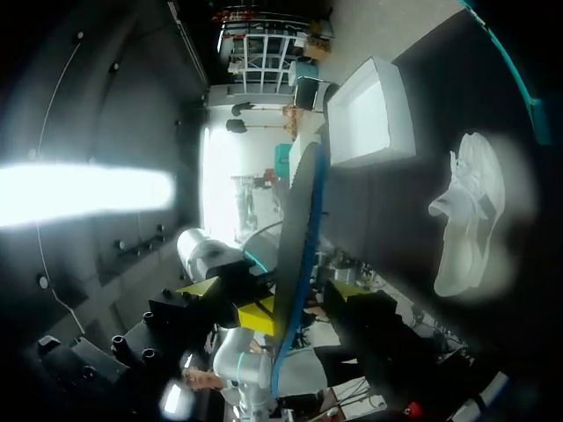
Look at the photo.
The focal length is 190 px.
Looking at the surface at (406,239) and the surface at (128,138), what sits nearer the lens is the surface at (406,239).
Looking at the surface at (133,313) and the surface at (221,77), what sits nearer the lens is the surface at (133,313).
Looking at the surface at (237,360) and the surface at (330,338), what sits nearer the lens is the surface at (237,360).
